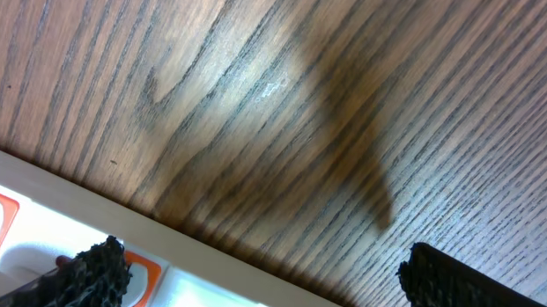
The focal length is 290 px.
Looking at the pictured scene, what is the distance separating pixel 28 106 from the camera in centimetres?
10.9

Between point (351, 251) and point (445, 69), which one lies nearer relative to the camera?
point (445, 69)

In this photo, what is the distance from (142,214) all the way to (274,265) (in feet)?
0.19

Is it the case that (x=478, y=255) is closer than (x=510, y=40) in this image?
No

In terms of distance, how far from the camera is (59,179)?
0.11 m

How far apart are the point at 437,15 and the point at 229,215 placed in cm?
9.9

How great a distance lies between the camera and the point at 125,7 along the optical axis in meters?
0.09

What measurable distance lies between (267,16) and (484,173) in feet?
0.30

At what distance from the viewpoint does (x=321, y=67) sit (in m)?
0.09

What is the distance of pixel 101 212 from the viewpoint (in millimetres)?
109

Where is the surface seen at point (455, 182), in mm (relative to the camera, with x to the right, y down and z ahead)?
(65, 10, 102)

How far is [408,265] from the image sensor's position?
103 mm

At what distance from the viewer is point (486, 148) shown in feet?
0.32

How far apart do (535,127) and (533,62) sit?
2.1 cm

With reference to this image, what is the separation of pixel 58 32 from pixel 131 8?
0.096 feet

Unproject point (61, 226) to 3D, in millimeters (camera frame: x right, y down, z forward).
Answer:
(-75, 26, 99)

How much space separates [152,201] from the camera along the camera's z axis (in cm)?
11.6

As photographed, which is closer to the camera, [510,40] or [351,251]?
[510,40]

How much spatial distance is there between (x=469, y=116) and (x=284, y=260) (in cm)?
8.7

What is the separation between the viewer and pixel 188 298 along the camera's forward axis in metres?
0.10

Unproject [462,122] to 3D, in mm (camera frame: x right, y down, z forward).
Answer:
(63, -10, 95)
